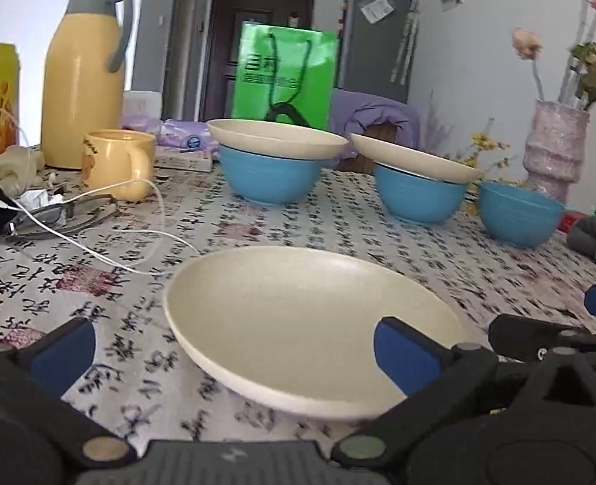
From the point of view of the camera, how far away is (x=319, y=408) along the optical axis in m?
0.190

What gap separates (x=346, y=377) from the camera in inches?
9.72

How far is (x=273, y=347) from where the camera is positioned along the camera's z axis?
10.67 inches

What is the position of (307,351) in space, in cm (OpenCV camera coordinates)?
(0.7, 6.9, 27.1)

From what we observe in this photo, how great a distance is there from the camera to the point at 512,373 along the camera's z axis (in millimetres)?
89

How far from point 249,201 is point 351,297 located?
28.8 centimetres

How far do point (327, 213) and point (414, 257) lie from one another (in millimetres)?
156

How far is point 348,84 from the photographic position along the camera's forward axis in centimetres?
319.9

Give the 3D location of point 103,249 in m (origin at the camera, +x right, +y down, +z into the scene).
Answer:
(-0.171, 0.008, 0.361)

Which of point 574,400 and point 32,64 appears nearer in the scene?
point 574,400

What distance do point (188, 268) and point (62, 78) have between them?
1.521 ft

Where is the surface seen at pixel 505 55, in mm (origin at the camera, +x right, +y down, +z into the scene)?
(952, -796, 1668)

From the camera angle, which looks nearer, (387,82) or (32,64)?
(32,64)

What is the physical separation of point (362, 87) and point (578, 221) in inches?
110.03

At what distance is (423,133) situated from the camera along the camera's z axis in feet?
9.028

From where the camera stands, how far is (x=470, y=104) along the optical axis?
2.041 metres

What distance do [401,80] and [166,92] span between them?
2.101 meters

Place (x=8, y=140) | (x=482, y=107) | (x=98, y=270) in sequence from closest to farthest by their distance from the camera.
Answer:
1. (x=98, y=270)
2. (x=8, y=140)
3. (x=482, y=107)

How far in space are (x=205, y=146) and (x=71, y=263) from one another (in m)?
0.520

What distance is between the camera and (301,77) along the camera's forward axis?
29.04 inches

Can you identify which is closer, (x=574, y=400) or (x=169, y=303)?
(x=574, y=400)

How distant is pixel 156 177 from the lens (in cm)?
64.4

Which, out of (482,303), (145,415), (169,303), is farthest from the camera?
(482,303)
